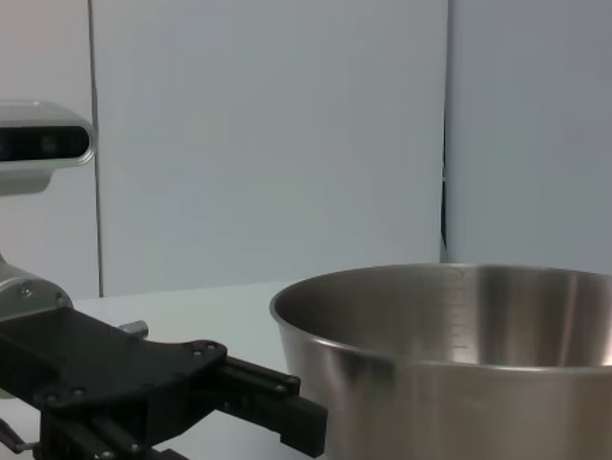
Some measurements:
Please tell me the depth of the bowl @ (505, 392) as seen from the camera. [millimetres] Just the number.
341
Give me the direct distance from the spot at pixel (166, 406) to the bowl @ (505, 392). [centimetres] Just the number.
13.2
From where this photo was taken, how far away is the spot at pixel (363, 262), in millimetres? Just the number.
1017
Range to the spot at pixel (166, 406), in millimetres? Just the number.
317
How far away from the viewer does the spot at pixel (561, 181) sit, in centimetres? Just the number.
85.6
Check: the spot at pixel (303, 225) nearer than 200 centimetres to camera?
Yep.
